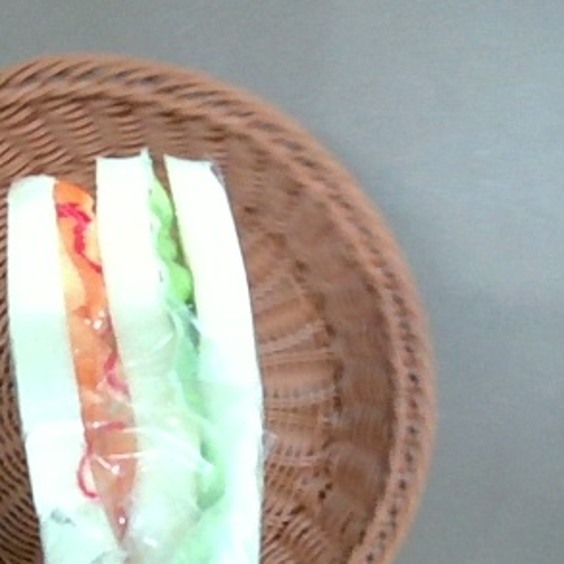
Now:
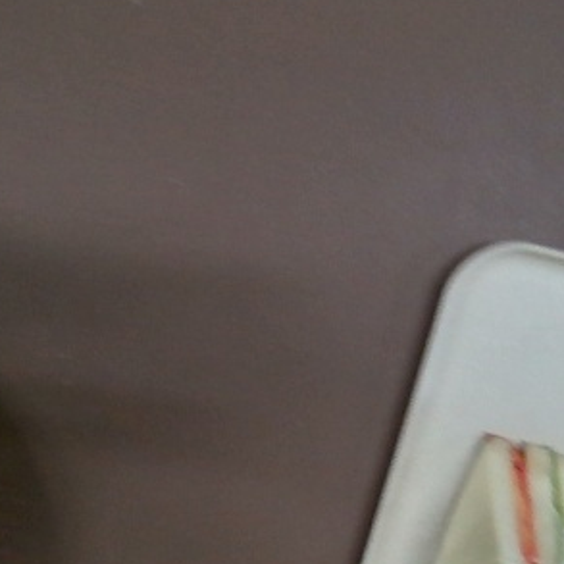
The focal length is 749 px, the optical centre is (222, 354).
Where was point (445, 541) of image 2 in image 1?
out of view
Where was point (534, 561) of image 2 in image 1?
out of view
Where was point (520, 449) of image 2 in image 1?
out of view
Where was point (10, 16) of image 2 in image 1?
out of view
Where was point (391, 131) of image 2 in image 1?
out of view
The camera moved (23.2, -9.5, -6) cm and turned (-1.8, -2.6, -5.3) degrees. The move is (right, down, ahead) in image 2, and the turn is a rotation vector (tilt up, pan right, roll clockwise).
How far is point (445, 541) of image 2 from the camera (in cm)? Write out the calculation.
Same point in image 1: out of view, so can't triangulate
Estimated depth ≈ 39.2 cm
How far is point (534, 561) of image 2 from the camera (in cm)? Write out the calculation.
Same point in image 1: out of view, so can't triangulate
Estimated depth ≈ 34.6 cm
